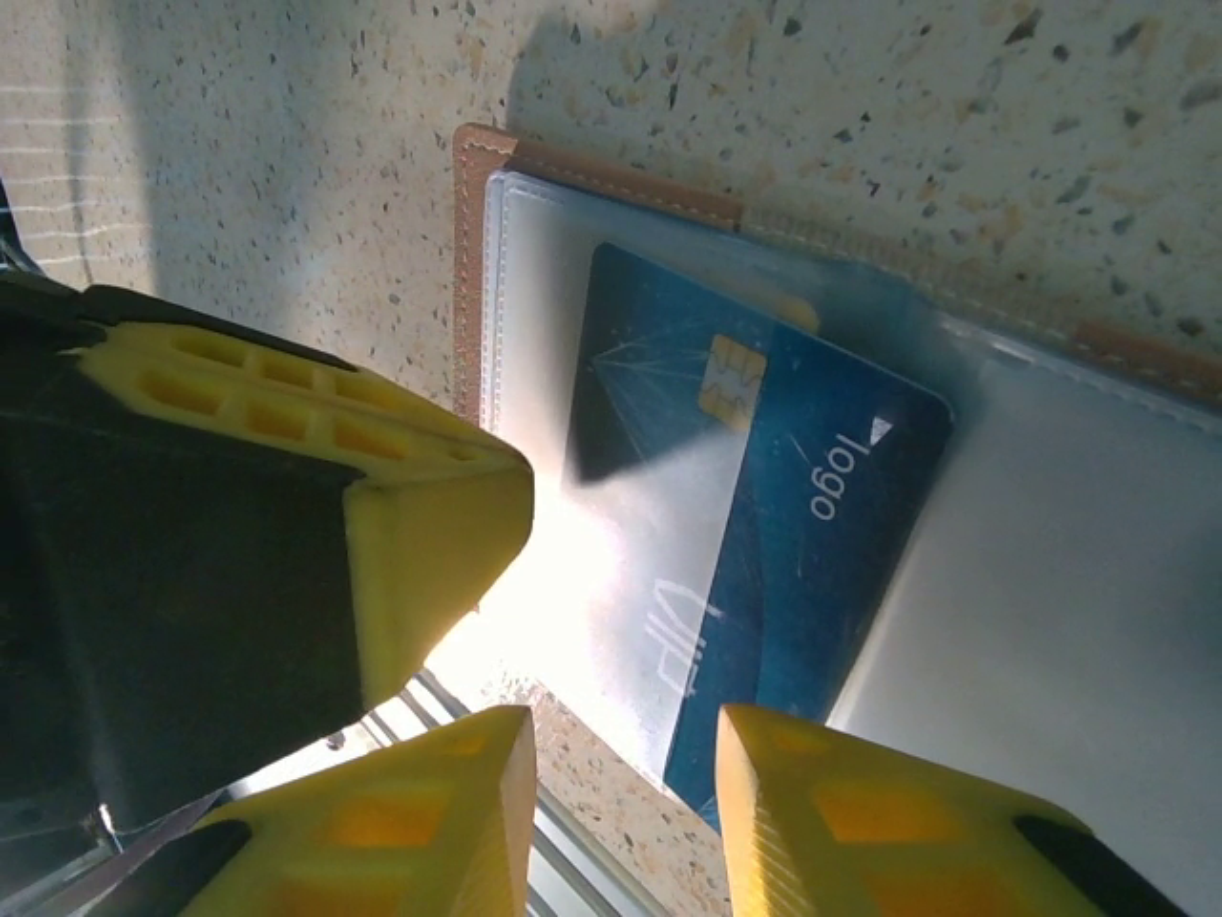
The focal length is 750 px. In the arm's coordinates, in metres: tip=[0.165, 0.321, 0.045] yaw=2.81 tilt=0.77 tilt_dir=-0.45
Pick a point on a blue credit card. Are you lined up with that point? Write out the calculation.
Blue credit card: at (766, 459)
Spot straight below the gripper: (737, 659)
Gap right in the image ≈ 0.002 m
Gap up in the image ≈ 0.031 m
Image right, in the arm's axes = (cos(yaw), sin(yaw)) = (cos(2.81), sin(2.81)) = (-0.946, 0.326)
Image up, in the arm's axes = (-sin(yaw), cos(yaw)) = (-0.326, -0.946)
Move = gap right × image right + gap up × image up = 0.002 × (-0.946, 0.326) + 0.031 × (-0.326, -0.946) = (-0.012, -0.029) m
Target = tip + move = (0.165, 0.321) + (-0.012, -0.029) = (0.153, 0.292) m
Length of the move = √((-0.012)² + (-0.029)²) = 0.031 m
Lined up (within 0.02 m)? 0.031 ≥ 0.02, so no
